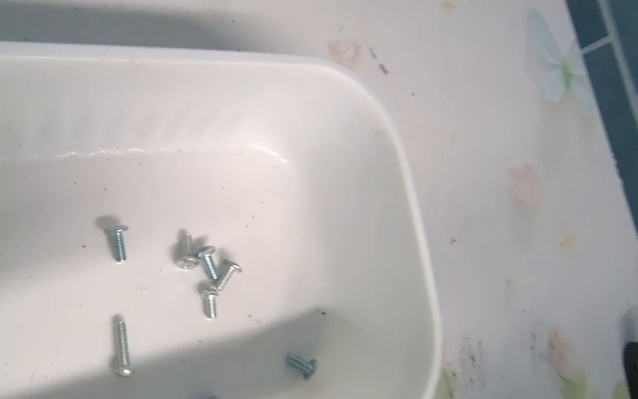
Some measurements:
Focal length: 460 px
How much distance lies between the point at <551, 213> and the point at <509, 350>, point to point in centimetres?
roughly 12.8 centimeters

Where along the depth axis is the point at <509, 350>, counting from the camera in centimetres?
roughly 38.7 centimeters

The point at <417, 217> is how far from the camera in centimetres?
roughly 23.1 centimeters

